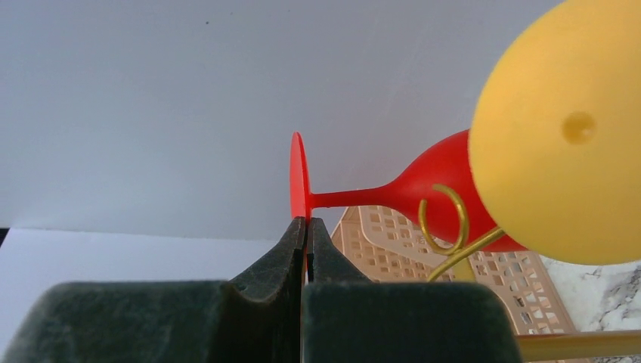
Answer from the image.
Operator: Give me the depth of pixel column 270, row 240. Tell me briefly.
Robot: Looks like 85 cm.
Operator: Distance of pixel column 280, row 260 from the lens? Tell me briefly.
Robot: Around 9 cm.
Operator: Could you work out the distance between pixel column 469, row 99 and pixel column 509, row 131? Tell me briefly.
Robot: ~44 cm
Operator: Estimate how far from the lens pixel column 478, row 172 is. Tell me briefly.
Robot: Approximately 12 cm.
Operator: camera to pixel column 509, row 131 distance pls
Tell me briefly.
Robot: Close to 11 cm.
